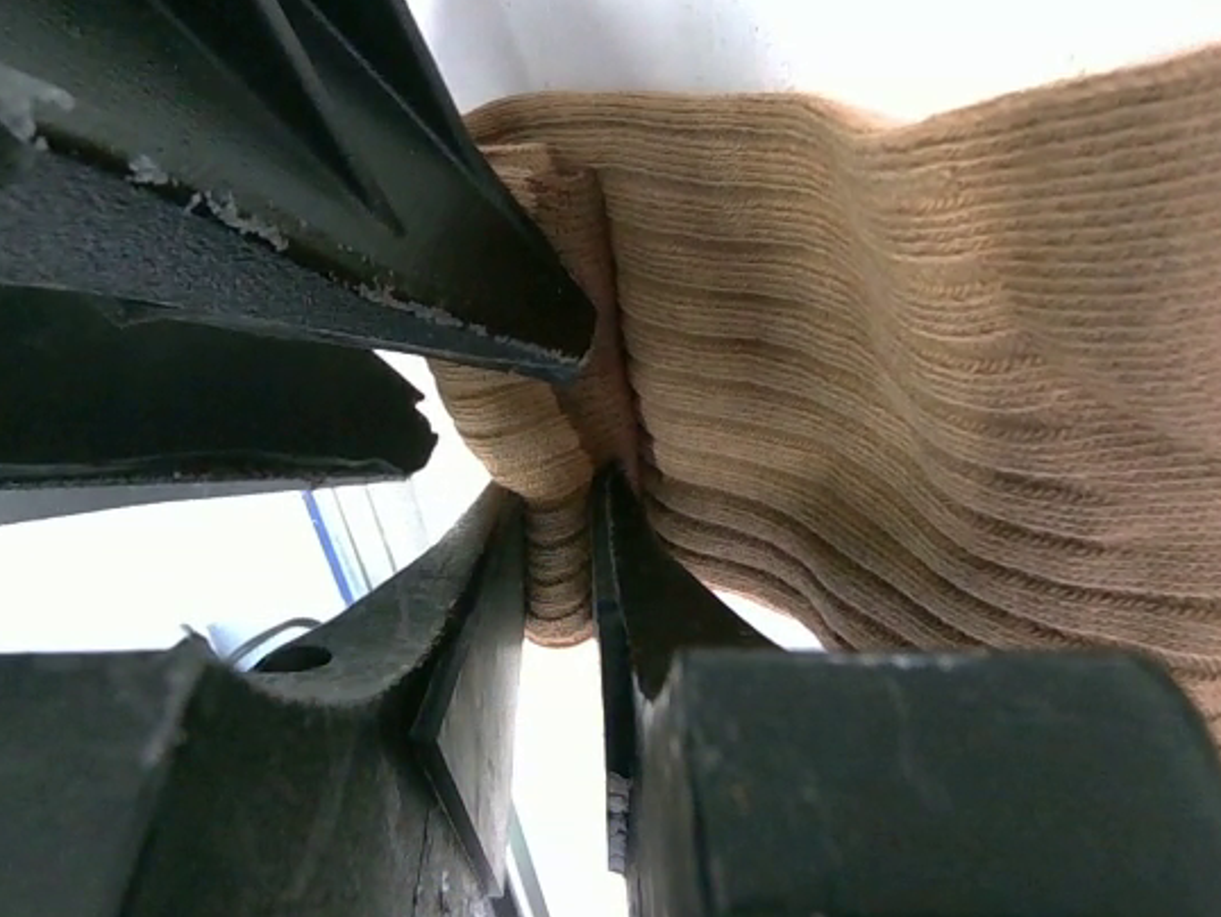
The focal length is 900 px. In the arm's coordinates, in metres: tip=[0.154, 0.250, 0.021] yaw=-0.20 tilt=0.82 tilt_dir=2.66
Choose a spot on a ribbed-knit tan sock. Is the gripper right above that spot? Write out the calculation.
Ribbed-knit tan sock: at (945, 382)
Spot straight below the gripper: (618, 449)
Offset right in the image ≈ 0.057 m
Offset up in the image ≈ 0.057 m
Image right, in the arm's axes = (cos(yaw), sin(yaw)) = (cos(-0.20), sin(-0.20)) = (0.980, -0.199)
Image up, in the arm's axes = (-sin(yaw), cos(yaw)) = (0.199, 0.980)
Move = offset right × image right + offset up × image up = 0.057 × (0.980, -0.199) + 0.057 × (0.199, 0.980) = (0.067, 0.045) m
Goal = tip + move = (0.154, 0.250) + (0.067, 0.045) = (0.221, 0.295) m
Length of the move = √(0.067² + 0.045²) = 0.081 m
Lined up (within 0.02 m)? 0.081 ≥ 0.02, so no
